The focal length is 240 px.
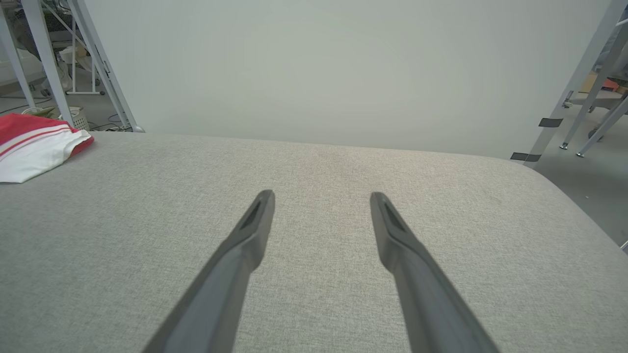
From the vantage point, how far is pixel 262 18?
538 millimetres

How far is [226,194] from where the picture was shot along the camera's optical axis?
0.32 meters

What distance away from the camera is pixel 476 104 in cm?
54.3

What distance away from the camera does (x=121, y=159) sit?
400 mm

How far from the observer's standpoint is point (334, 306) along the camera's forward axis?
20.9cm

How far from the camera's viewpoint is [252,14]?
0.54 metres

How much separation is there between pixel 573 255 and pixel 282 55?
620mm

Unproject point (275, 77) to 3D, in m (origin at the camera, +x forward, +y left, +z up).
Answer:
(0.613, 0.097, 0.252)

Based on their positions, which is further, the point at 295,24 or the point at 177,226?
the point at 295,24

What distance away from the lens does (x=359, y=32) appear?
1.681 ft

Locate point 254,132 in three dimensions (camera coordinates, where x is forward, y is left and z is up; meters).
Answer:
(0.726, 0.180, 0.133)

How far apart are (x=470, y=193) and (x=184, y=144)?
49.7 centimetres

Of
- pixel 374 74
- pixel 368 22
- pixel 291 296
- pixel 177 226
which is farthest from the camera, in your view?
pixel 374 74

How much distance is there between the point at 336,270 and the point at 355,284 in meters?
0.02

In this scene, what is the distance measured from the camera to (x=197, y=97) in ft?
2.29

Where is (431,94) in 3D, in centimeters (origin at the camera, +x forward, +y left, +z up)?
(55.3, -27.3, 18.9)

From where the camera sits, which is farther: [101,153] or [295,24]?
[295,24]

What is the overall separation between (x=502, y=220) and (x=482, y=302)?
5.34 inches

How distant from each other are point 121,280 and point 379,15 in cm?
59.8

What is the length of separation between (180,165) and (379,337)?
0.36m

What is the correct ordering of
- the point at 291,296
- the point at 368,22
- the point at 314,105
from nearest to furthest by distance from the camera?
the point at 291,296
the point at 368,22
the point at 314,105

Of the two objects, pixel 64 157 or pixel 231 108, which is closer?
pixel 64 157

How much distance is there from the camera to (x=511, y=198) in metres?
0.34
